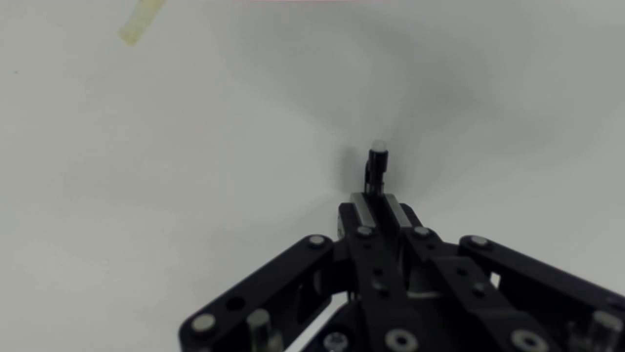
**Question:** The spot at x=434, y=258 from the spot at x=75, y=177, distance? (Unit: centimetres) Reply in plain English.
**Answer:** Looks like 18.0 centimetres.

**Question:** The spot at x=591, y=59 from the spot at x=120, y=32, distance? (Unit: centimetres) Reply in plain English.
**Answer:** Looks like 21.2 centimetres.

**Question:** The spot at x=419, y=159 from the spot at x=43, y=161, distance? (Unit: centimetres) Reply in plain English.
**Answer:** Looks like 19.4 centimetres.

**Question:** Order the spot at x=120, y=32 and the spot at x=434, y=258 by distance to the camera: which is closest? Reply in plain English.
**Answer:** The spot at x=434, y=258 is in front.

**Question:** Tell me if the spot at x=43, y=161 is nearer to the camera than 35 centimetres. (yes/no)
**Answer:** Yes

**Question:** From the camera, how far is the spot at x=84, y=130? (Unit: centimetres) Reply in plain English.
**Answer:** Estimated at 16.9 centimetres.

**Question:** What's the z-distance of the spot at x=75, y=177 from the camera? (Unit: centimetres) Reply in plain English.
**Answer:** Around 17.8 centimetres.

